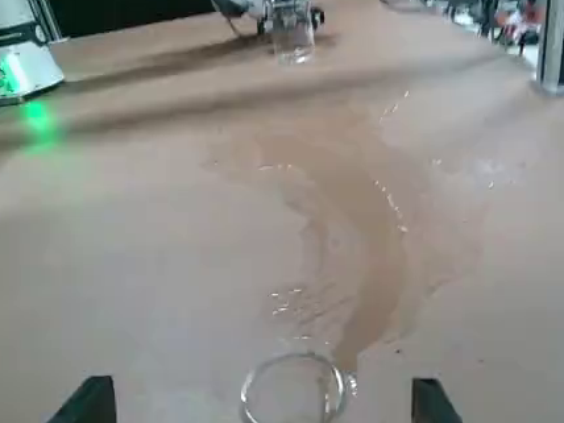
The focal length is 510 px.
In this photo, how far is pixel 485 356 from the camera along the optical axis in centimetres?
34.8

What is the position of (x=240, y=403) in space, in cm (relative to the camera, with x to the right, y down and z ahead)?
(-2.8, 13.1, 35.1)

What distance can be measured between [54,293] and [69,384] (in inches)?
5.13

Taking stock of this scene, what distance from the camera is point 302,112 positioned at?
31.59 inches

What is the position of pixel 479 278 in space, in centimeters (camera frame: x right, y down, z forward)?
(16.1, 5.5, 41.4)

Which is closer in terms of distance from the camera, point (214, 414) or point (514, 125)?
point (214, 414)

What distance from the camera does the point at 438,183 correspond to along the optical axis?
0.553m

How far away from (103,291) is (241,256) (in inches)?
5.27

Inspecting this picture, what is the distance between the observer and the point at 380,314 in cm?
40.0

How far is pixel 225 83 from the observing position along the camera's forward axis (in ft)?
3.302

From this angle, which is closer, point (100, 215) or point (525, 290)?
point (525, 290)

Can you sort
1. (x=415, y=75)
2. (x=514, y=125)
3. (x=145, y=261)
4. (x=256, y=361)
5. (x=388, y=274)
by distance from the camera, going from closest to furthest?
(x=256, y=361)
(x=388, y=274)
(x=145, y=261)
(x=514, y=125)
(x=415, y=75)

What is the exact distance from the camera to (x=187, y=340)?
41.1 cm

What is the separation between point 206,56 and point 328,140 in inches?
26.22

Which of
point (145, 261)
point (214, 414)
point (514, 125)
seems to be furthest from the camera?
point (514, 125)

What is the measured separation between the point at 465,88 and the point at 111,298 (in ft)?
1.963

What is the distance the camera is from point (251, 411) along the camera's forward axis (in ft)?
1.125

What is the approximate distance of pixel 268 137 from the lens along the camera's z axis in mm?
741

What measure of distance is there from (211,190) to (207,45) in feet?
2.752

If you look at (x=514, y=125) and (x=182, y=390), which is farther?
(x=514, y=125)

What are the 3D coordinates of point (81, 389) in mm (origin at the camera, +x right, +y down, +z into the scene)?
(-51, 45, 131)

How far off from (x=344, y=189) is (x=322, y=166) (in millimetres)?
69

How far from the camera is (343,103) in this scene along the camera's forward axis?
2.648 feet
